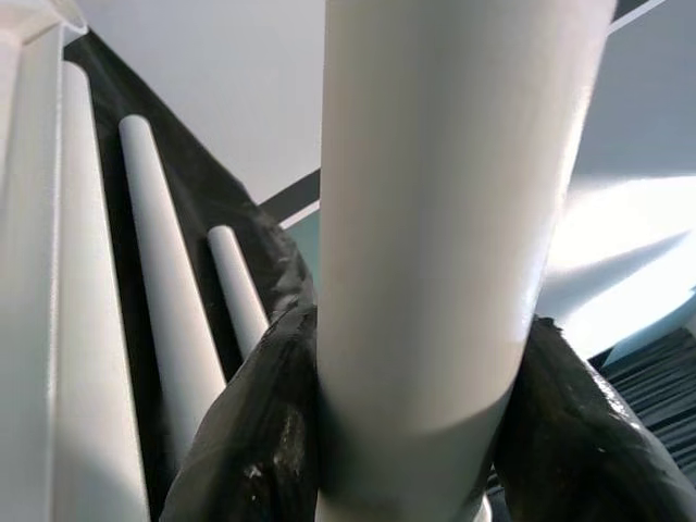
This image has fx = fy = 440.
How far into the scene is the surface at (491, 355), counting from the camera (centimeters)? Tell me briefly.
It's roughly 6.1 centimeters from the lens.

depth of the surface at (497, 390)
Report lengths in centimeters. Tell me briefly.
The surface at (497, 390) sits about 6.5 centimeters away.

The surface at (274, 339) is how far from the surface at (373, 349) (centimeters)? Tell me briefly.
Around 2.0 centimeters, point to point.

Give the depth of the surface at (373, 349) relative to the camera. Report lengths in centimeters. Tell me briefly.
Roughly 6.1 centimeters from the viewpoint.

